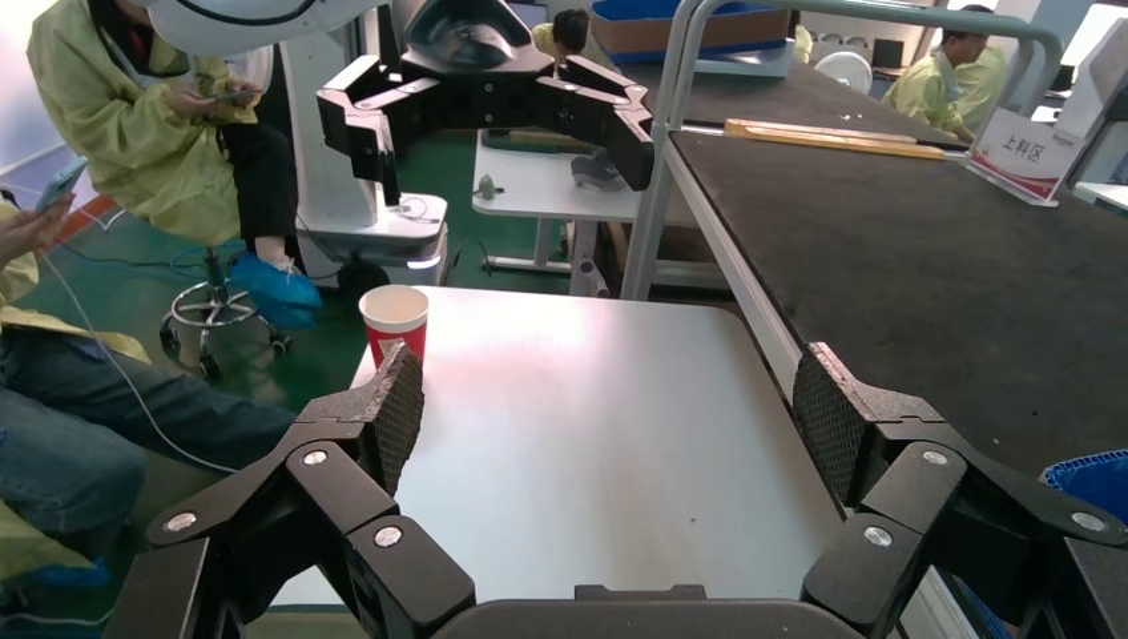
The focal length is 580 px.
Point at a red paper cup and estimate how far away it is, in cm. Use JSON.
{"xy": [393, 321], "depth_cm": 73.3}
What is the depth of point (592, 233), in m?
1.641
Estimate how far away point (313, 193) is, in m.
2.247
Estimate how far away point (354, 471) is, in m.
0.096
